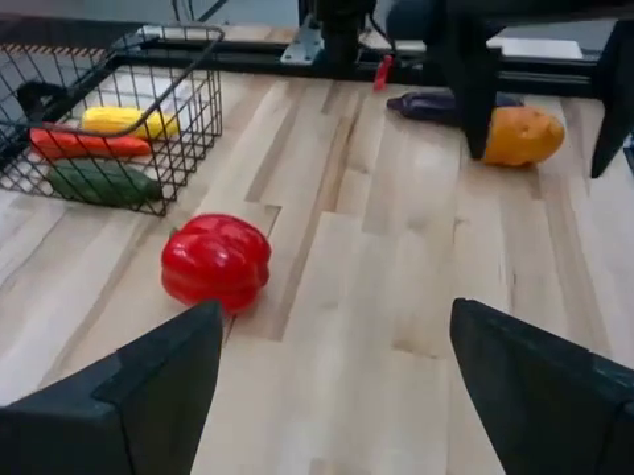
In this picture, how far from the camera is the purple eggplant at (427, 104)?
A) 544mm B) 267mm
A)
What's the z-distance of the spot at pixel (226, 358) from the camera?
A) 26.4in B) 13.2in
B)
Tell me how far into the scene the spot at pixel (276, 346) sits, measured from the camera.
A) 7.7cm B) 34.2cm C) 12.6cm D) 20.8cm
B)
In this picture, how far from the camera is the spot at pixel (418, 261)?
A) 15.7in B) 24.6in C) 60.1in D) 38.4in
A)
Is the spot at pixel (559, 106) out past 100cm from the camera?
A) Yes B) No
B)
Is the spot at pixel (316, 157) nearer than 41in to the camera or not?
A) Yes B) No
A)
